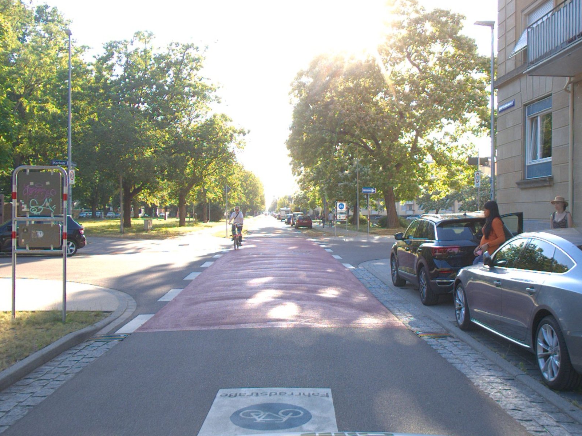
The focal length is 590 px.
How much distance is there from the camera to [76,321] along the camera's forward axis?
9.00 m

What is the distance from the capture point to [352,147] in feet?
168

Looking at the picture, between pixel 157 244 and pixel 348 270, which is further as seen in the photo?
pixel 157 244

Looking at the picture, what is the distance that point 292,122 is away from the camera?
135 ft

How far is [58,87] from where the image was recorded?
4141 centimetres

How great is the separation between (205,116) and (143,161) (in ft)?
51.9

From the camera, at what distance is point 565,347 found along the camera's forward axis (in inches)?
201

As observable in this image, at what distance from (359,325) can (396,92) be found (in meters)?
32.7

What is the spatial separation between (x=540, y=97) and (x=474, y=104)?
69.2 ft

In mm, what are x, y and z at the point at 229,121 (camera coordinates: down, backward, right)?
(-7245, -46401, -4861)

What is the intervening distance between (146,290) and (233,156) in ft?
126

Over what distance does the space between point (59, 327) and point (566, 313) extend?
22.1 feet

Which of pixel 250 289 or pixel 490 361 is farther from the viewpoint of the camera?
pixel 250 289

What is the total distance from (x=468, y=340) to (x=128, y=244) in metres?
22.4

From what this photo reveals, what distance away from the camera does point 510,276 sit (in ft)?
21.1

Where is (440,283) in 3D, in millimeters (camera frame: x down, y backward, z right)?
(1055, -9803, 2511)

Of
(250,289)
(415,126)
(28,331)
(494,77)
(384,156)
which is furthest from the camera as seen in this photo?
(384,156)

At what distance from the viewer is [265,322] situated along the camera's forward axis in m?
8.69

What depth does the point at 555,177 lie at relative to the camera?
50.1 ft

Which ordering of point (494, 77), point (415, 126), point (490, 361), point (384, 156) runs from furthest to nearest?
point (384, 156) > point (415, 126) > point (494, 77) > point (490, 361)

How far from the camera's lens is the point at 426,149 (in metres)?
42.8

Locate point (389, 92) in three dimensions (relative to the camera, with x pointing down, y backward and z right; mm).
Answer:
(-7865, -38398, 6458)
